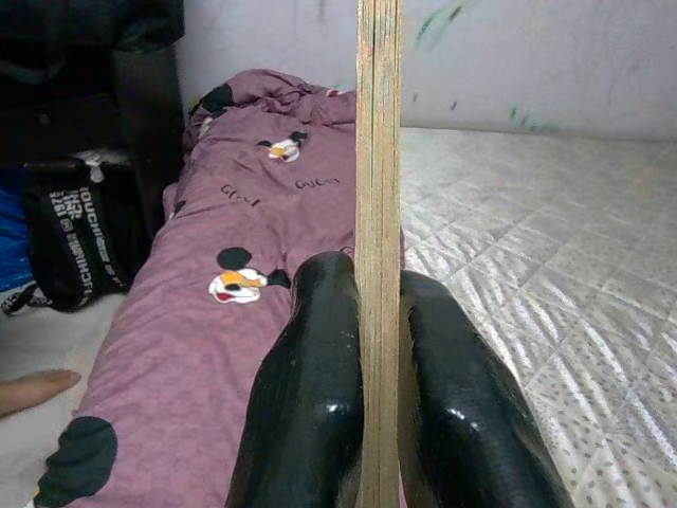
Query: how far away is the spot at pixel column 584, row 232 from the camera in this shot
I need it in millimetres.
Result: 848 millimetres, roughly.
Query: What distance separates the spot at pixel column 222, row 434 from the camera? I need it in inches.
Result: Depth: 17.3 inches.
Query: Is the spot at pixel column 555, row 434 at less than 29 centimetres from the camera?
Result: No.
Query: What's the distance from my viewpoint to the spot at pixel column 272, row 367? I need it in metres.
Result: The camera is 0.065 metres from the spot at pixel column 272, row 367.
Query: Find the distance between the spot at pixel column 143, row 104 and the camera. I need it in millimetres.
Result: It's 964 millimetres away.
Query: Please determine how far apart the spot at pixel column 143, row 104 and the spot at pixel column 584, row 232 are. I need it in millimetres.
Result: They're about 981 millimetres apart.
